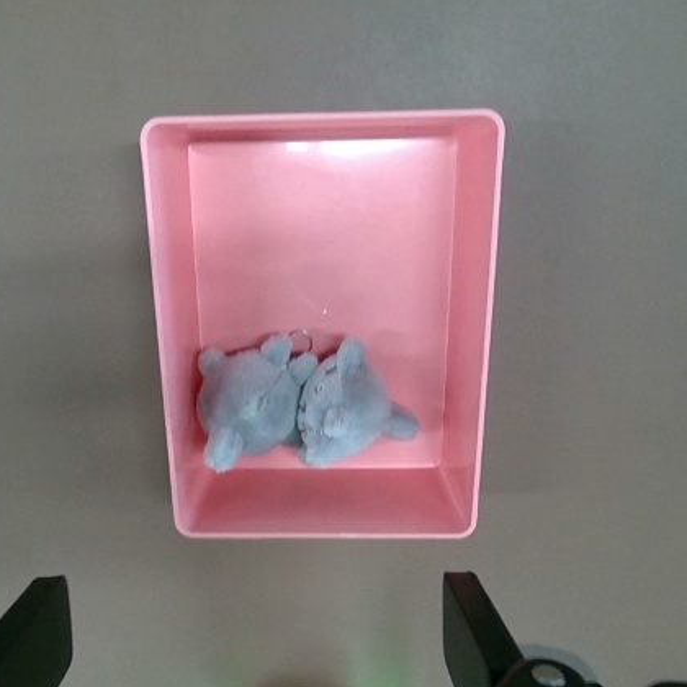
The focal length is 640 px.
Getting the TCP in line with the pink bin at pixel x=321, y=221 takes 0.034 meters right and 0.127 meters up.
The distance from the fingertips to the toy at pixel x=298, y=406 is 0.371 meters.
